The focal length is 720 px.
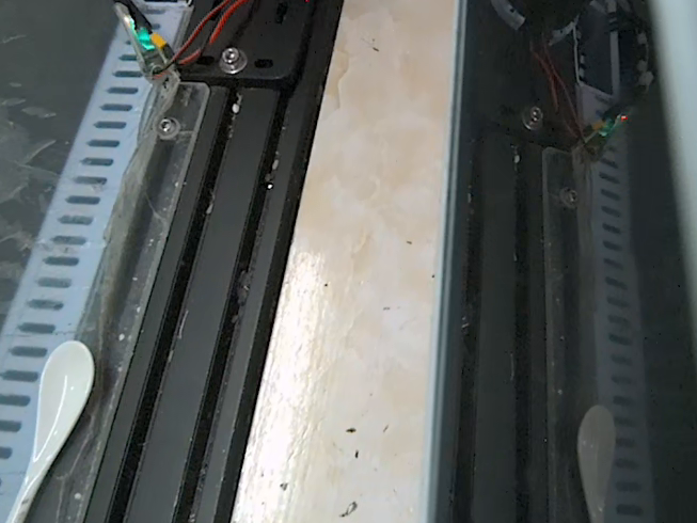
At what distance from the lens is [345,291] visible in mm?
363

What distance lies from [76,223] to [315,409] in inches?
6.37

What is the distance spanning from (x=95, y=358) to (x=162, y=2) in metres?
0.21

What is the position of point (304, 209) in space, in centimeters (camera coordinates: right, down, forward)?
(-2.0, -2.7, 38.6)

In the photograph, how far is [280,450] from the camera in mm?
342

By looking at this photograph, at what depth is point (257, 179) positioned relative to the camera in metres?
0.40

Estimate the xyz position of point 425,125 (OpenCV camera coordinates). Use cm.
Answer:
(4.4, -7.2, 39.0)

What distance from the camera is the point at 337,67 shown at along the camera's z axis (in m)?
0.42

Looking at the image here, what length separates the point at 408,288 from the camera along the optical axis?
0.36m

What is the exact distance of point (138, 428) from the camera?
1.190 feet

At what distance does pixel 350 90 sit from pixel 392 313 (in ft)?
0.42

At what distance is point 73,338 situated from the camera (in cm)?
38.0

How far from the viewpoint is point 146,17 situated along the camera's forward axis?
453 millimetres

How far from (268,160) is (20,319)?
0.14 metres

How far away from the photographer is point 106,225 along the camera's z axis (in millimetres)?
402

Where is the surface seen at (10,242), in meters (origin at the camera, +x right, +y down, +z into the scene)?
(-0.170, -0.012, 0.409)
